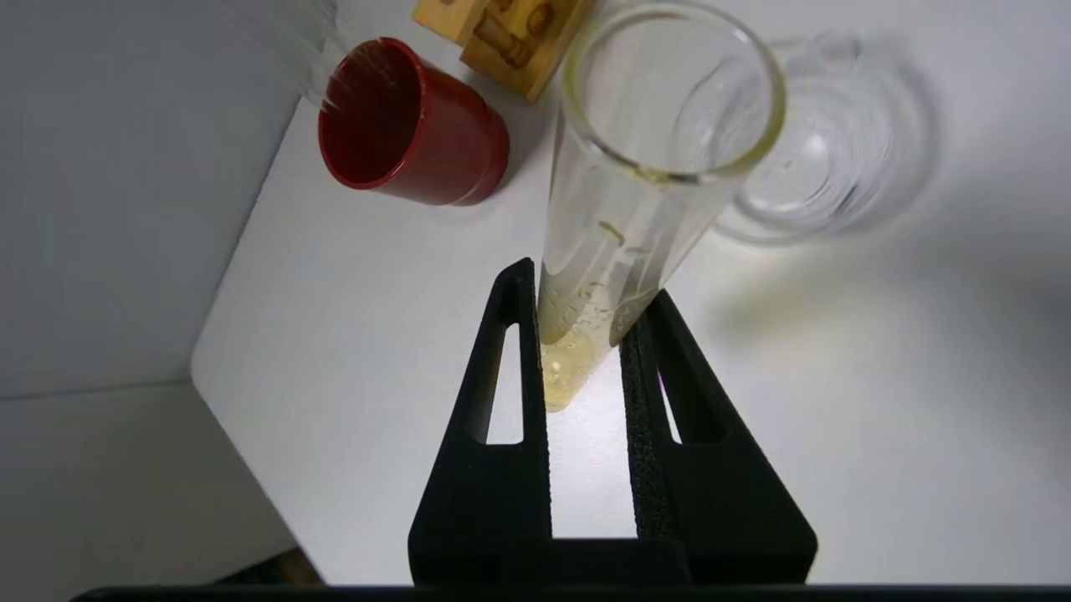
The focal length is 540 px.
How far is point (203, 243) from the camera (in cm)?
48.3
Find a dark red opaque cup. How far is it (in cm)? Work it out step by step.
Pixel: (440, 164)
Edge pixels: (328, 83), (491, 192)
Size in pixels = √((491 − 328)² + (192 − 83)²) = 196 px
Actual size ≈ 11.3 cm
Distance from the camera = focal length × actual size / size in pixels = 540 × 11.3 / 196 = 31.1 cm
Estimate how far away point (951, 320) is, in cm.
23.3
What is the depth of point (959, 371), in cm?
23.1
